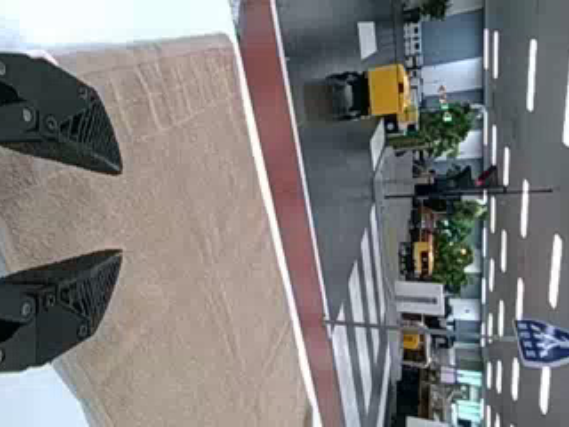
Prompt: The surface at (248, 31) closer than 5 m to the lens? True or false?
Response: true

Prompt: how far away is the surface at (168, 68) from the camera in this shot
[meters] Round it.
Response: approximately 0.4 m

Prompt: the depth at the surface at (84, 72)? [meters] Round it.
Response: approximately 0.3 m

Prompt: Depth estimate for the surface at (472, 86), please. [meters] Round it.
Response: approximately 13.4 m

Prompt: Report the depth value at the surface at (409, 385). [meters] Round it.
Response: approximately 8.6 m

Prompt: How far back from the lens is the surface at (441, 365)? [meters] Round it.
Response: approximately 9.9 m

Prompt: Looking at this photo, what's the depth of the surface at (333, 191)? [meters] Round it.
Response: approximately 4.2 m

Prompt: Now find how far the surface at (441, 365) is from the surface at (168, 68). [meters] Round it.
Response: approximately 11.1 m

